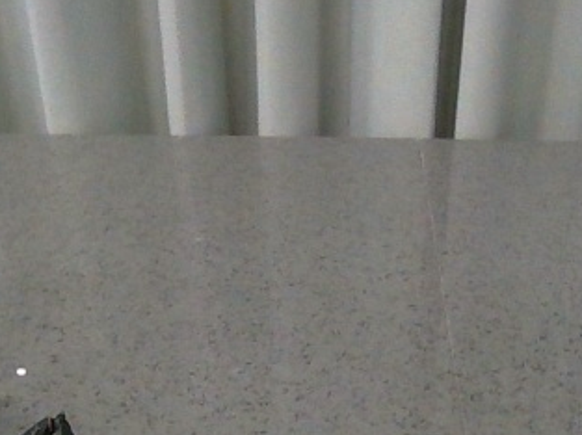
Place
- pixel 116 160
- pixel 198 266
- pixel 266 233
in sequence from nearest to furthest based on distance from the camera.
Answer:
pixel 198 266 < pixel 266 233 < pixel 116 160

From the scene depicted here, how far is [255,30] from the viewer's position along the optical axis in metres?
0.661

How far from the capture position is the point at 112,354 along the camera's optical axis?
1.242ft

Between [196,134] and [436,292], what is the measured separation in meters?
0.334

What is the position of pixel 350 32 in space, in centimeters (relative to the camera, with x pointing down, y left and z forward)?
(-16.2, -5.2, 66.5)

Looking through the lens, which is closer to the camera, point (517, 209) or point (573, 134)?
point (517, 209)

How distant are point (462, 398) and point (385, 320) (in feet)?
0.236

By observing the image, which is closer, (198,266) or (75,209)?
(198,266)

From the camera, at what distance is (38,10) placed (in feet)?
2.103

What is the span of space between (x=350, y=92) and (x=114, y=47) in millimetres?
218

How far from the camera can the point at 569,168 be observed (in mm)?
595

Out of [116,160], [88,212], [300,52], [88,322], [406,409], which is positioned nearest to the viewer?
[406,409]

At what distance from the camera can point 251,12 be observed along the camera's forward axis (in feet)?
2.154

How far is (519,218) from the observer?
0.517 meters

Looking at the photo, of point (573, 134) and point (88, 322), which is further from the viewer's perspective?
point (573, 134)

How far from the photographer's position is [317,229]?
1.655ft

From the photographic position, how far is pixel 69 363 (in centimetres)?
37.1

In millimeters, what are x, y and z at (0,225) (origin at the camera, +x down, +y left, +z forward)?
(6, 202, 515)

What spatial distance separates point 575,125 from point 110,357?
490mm

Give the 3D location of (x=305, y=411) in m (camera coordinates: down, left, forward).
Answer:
(0.090, -0.007, 0.338)

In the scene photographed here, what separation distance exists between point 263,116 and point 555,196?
272 mm

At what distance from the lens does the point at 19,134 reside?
672 mm

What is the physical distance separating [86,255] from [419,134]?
338mm
